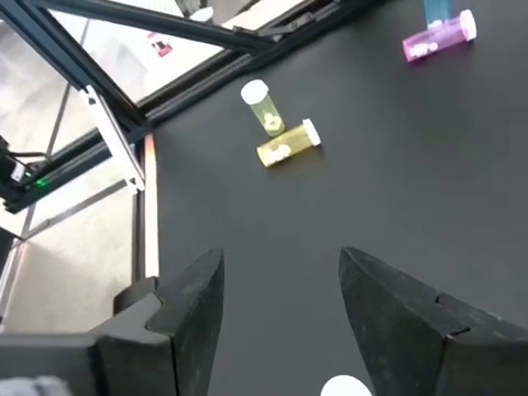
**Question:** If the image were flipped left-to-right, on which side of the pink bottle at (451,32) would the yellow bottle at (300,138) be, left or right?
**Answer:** Right

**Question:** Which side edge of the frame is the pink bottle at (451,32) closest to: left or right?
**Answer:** Right

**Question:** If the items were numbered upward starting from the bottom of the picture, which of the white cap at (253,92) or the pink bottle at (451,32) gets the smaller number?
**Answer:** The white cap

